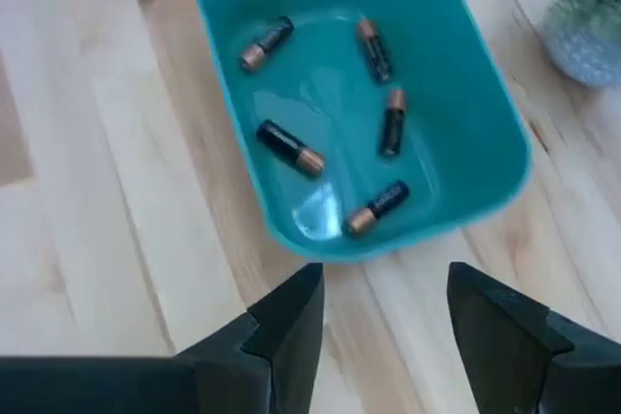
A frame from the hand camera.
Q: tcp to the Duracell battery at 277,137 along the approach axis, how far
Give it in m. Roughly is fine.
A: Close to 0.15 metres.
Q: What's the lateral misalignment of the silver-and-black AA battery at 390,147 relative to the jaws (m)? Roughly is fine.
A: Should be 0.02 metres to the right.
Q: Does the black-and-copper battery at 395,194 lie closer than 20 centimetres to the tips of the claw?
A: Yes
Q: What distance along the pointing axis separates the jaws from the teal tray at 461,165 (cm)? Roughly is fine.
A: Approx. 15 centimetres.
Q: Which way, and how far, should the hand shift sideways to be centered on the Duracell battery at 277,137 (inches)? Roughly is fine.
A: 2 inches to the left or so.
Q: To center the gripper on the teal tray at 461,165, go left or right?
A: Right for the teal tray at 461,165.
